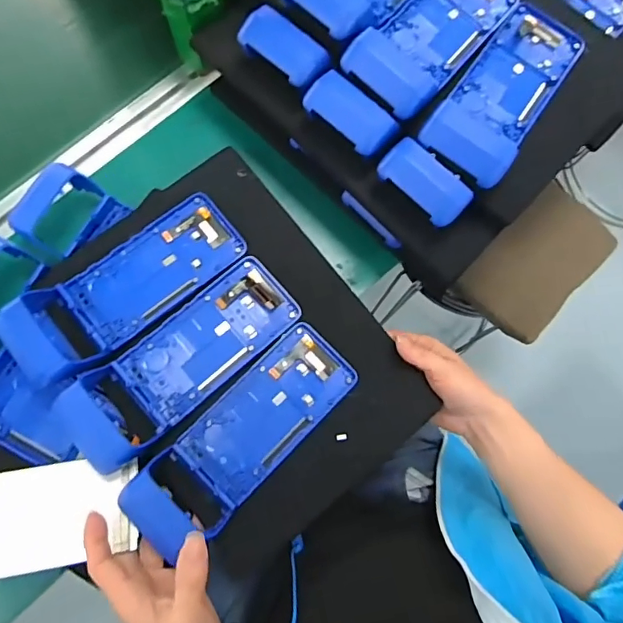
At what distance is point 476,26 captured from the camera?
501 millimetres

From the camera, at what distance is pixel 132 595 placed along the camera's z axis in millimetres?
368

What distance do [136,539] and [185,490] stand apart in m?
0.066

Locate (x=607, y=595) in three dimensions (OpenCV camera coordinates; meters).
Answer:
(0.232, 0.223, 0.384)

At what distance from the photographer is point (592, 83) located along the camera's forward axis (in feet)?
1.827

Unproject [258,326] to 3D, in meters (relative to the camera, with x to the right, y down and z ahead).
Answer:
(-0.051, 0.014, 0.475)

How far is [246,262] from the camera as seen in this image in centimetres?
48.5

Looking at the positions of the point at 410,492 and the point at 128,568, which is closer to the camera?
the point at 128,568

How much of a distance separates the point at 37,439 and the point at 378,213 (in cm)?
39.0

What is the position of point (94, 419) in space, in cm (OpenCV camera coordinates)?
(-17.9, 8.9, 40.4)

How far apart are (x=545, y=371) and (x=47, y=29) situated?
1618mm

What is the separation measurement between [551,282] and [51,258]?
687 millimetres

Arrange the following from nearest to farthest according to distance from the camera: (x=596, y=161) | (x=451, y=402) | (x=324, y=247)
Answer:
(x=451, y=402)
(x=324, y=247)
(x=596, y=161)

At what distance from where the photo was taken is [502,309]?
745 mm

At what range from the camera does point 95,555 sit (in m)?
0.391

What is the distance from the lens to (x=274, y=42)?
444 millimetres

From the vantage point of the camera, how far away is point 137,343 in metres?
0.462

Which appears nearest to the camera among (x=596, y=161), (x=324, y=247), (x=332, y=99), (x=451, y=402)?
(x=332, y=99)

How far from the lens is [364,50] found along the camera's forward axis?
1.386ft

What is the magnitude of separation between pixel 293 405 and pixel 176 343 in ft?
0.415

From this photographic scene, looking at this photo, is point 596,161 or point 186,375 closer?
point 186,375

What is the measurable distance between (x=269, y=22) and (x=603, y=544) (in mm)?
552

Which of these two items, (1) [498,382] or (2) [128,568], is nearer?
(2) [128,568]
